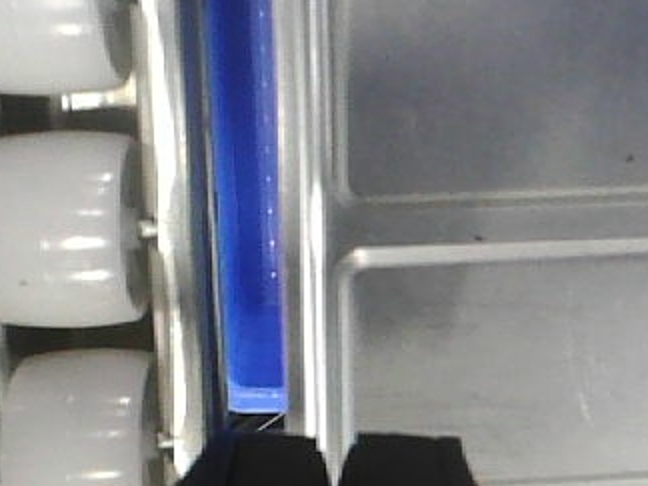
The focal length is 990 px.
### Using depth, how far is the spot at (x=501, y=333) from the spot at (x=111, y=471)?
Roughly 0.066m

### In three-dimensional space, how far apart are the spot at (x=377, y=131) and the spot at (x=629, y=131)?
Roughly 0.037m

### Estimate how far from the lens the spot at (x=111, y=471) is.
Roughly 0.157m

### the depth at the spot at (x=629, y=131)?
Roughly 0.146m

### does the camera sit more than 0.07m from the spot at (x=377, y=131)
Yes

### I'm wondering how far the spot at (x=23, y=245) is from the spot at (x=191, y=61).
Roughly 0.042m

### Find the distance between the spot at (x=501, y=333) and the camera.
Roughly 0.151m

